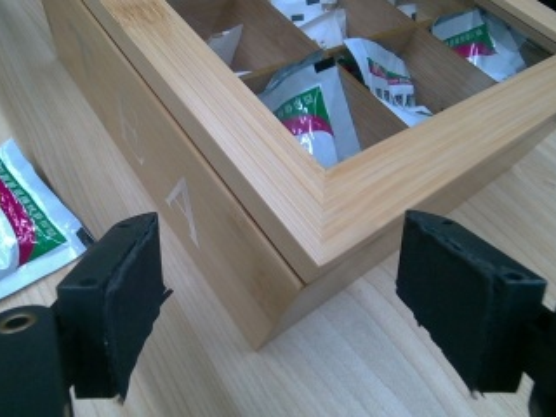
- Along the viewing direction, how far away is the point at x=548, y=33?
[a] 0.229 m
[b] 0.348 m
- [a] 0.229 m
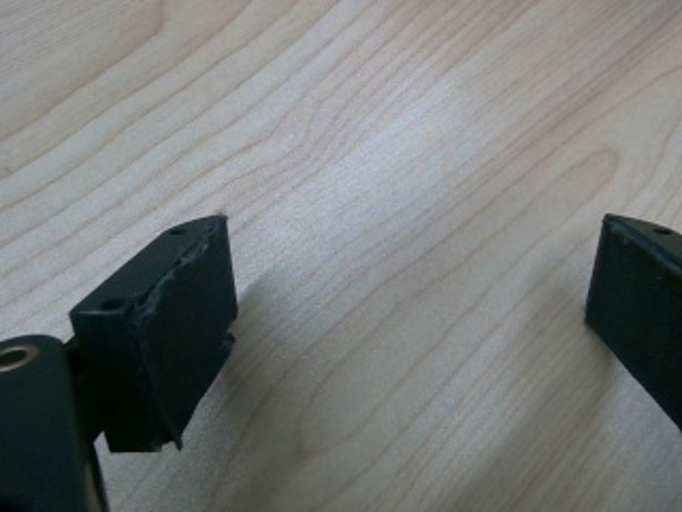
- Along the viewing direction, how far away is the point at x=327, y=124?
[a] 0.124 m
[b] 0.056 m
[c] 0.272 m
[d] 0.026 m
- [a] 0.124 m
